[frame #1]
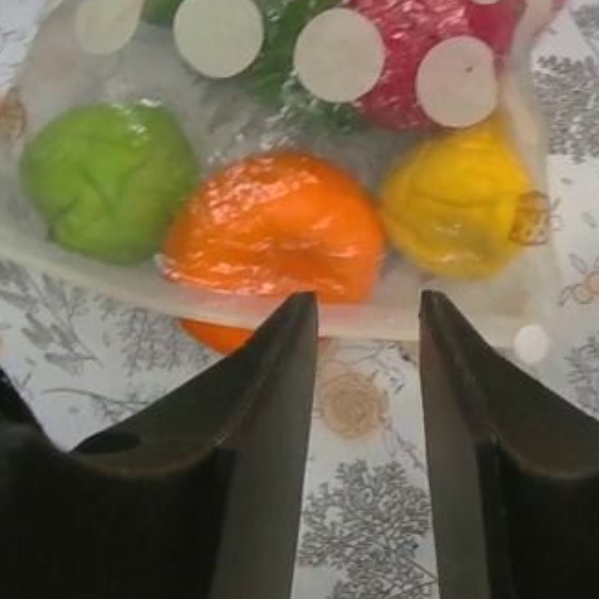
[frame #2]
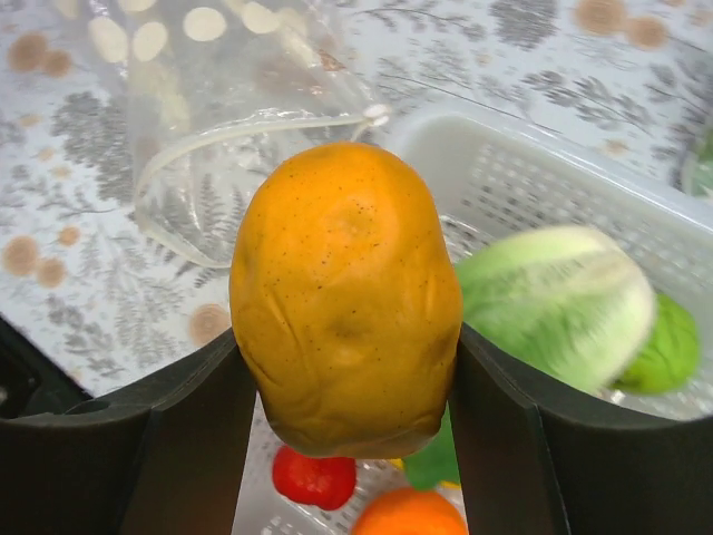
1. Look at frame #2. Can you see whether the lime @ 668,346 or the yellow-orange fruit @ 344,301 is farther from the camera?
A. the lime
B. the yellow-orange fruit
A. the lime
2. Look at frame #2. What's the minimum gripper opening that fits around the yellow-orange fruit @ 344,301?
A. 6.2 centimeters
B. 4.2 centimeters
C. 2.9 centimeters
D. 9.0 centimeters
A. 6.2 centimeters
